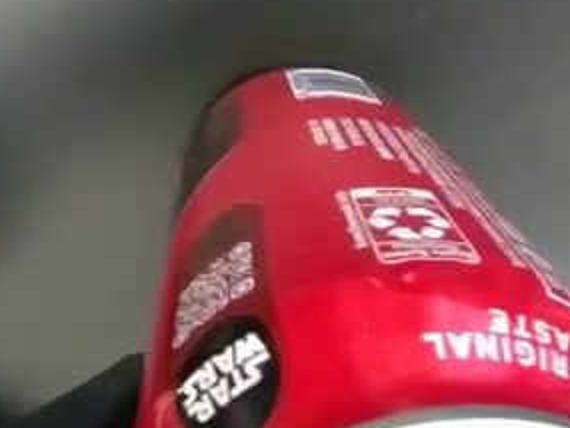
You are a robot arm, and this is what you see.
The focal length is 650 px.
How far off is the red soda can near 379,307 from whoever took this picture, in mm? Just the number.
66
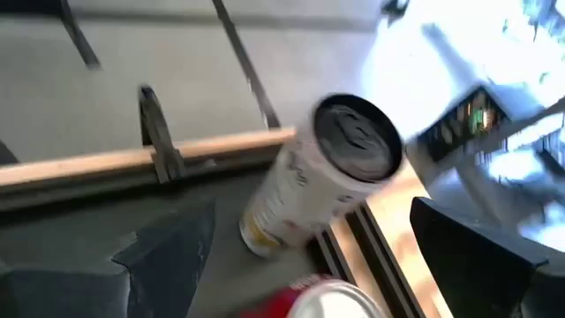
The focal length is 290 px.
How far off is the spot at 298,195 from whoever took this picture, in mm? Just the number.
184
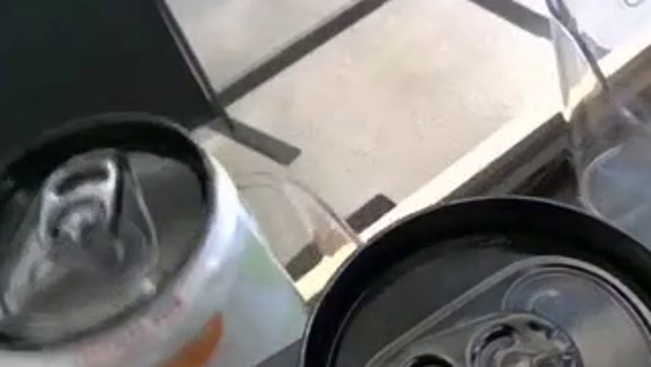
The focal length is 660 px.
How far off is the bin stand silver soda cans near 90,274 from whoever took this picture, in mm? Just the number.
128
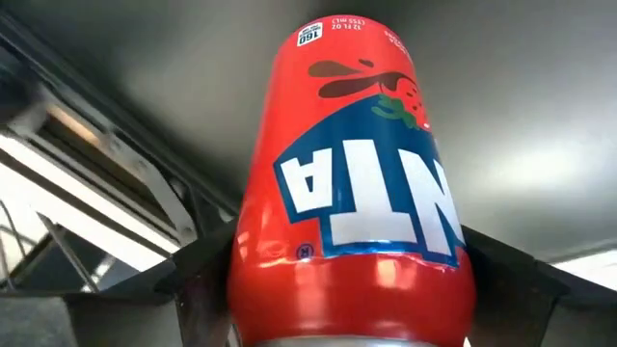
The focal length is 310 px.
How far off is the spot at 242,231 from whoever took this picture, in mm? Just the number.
75
